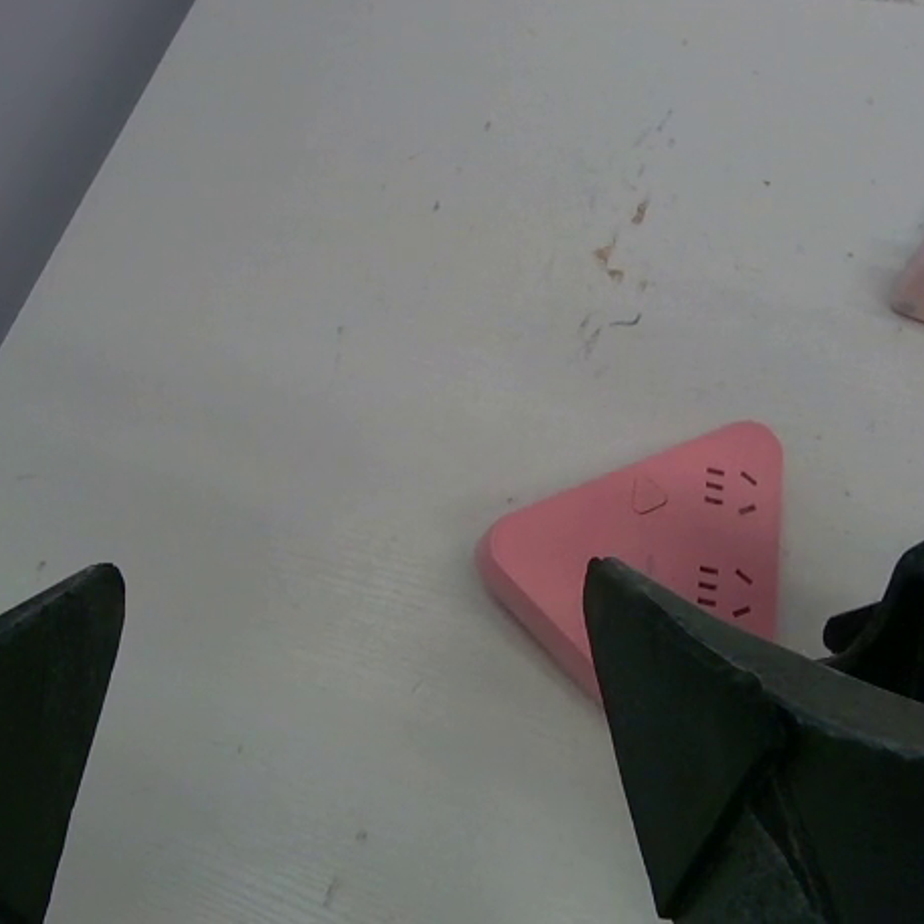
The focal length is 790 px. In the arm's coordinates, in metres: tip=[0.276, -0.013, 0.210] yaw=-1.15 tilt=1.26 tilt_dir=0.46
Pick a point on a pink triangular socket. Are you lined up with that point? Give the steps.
Pink triangular socket: pixel (688, 515)
Spot straight below the gripper: (429, 694)
Error right in the image ≈ 0.108 m
Error up in the image ≈ 0.062 m
Image right, in the arm's axes = (cos(yaw), sin(yaw)) = (cos(-1.15), sin(-1.15)) = (0.408, -0.913)
Image up, in the arm's axes = (-sin(yaw), cos(yaw)) = (0.913, 0.408)
Move = error right × image right + error up × image up = 0.108 × (0.408, -0.913) + 0.062 × (0.913, 0.408) = (0.101, -0.073) m
New position = tip + move = (0.276, -0.013) + (0.101, -0.073) = (0.377, -0.086) m
Distance to move = √(0.101² + (-0.073)²) = 0.125 m
Lined up (within 0.02 m)? 0.125 ≥ 0.02, so no
